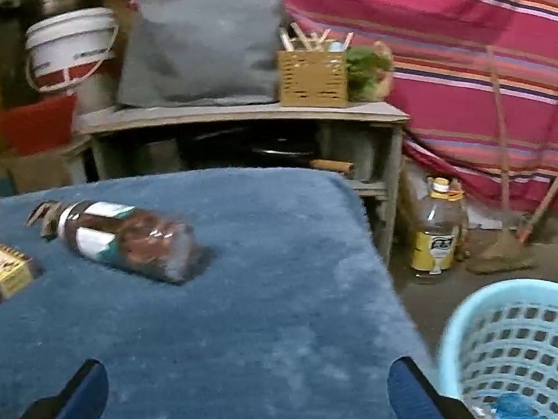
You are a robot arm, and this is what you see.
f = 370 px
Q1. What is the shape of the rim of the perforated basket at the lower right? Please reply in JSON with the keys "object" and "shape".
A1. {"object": "basket rim", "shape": "round"}

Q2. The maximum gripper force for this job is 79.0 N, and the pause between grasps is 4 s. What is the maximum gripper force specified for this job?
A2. The maximum gripper force specified for this job is 79.0 N.

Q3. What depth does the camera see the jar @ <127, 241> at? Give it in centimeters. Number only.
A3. 29.9

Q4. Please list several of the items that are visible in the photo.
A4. Bottles, a bucket, baskets, a broom and a striped cloth

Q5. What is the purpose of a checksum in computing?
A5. A checksum is used to detect errors in data that has been stored or transmitted.

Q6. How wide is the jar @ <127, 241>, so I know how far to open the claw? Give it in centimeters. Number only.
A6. 5.7

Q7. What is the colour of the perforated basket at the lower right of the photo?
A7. Light blue

